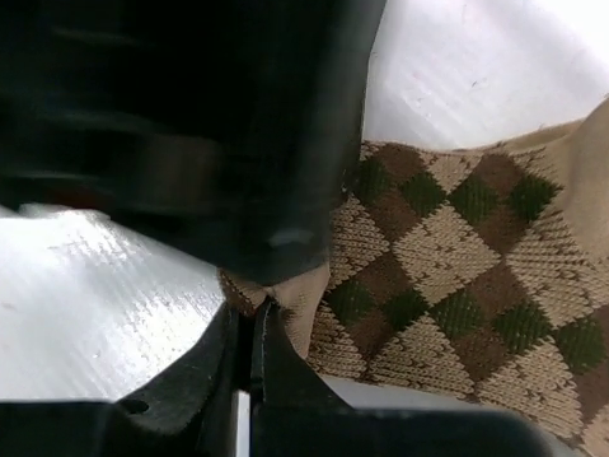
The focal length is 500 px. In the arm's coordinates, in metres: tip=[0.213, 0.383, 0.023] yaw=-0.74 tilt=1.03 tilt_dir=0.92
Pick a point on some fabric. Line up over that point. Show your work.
Fabric: at (493, 274)
Where the gripper would land: (258, 316)
Error right in the picture: about 0.070 m
Error up in the picture: about 0.011 m
Picture right, in the arm's axes = (cos(yaw), sin(yaw)) = (cos(-0.74), sin(-0.74)) = (0.738, -0.674)
Picture up, in the arm's axes = (-sin(yaw), cos(yaw)) = (0.674, 0.738)
Move = error right * picture right + error up * picture up = 0.070 * (0.738, -0.674) + 0.011 * (0.674, 0.738) = (0.059, -0.039) m
New position = tip + move = (0.213, 0.383) + (0.059, -0.039) = (0.272, 0.344) m
Distance to move = sqrt(0.059^2 + (-0.039)^2) = 0.071 m
Lined up before the move (within 0.02 m)? 0.071 >= 0.02, so no
